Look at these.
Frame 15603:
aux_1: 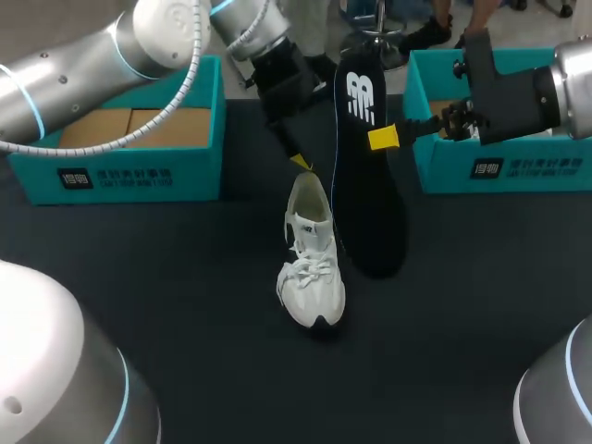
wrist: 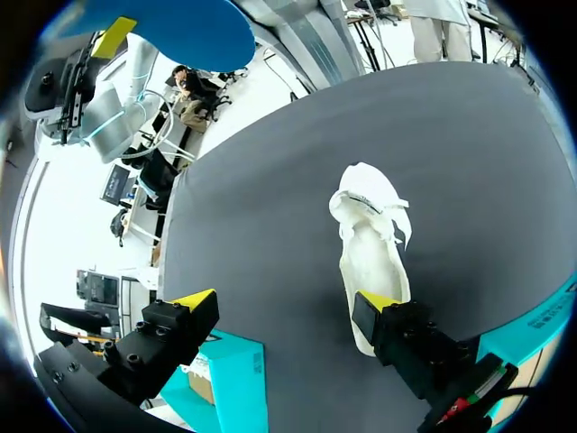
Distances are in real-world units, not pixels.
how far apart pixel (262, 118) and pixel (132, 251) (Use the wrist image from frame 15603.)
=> 285.5cm
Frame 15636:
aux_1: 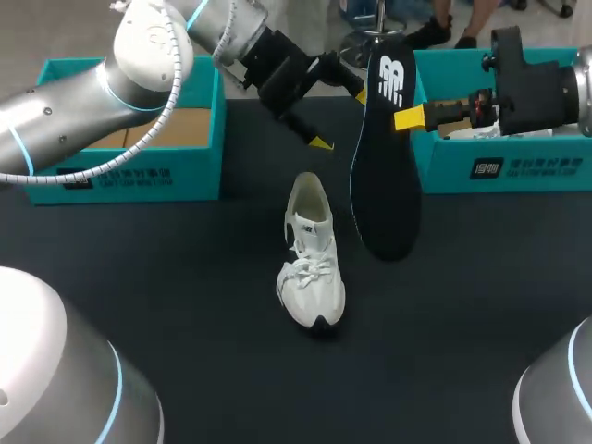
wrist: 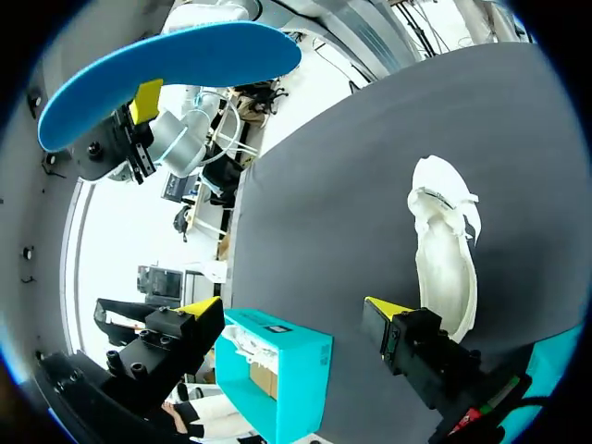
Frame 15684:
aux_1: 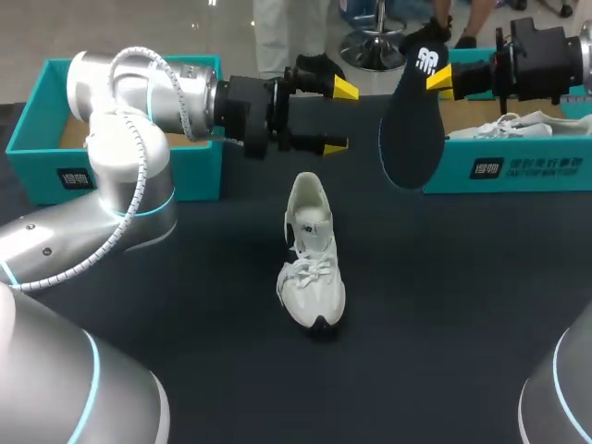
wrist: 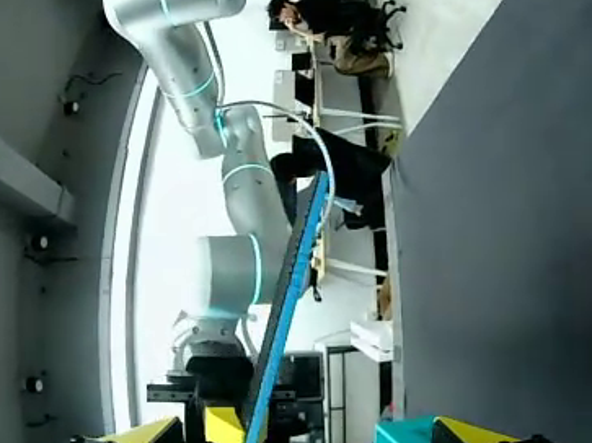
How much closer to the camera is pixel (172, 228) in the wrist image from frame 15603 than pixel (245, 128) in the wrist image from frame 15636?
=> 298.9cm
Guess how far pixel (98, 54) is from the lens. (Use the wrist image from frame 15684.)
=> 353.5cm
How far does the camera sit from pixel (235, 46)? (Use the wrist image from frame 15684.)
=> 403.2cm
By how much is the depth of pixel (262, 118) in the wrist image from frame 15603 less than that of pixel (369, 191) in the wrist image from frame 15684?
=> 174.0cm
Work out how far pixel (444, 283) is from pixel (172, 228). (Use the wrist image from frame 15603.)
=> 90.8cm
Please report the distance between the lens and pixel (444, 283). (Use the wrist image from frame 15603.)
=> 20.6cm
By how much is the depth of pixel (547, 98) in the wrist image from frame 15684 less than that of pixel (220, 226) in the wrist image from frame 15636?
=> 274.4cm
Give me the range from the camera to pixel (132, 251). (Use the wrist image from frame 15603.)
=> 214.3cm
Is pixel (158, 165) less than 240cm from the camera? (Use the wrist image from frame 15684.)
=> No
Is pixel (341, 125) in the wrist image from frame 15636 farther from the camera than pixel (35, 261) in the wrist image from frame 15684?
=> No
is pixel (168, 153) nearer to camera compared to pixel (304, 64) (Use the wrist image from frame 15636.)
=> Yes
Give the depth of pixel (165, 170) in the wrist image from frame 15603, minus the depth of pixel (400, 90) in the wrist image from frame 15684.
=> -111.4cm
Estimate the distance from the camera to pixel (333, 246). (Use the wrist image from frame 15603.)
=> 33.0cm
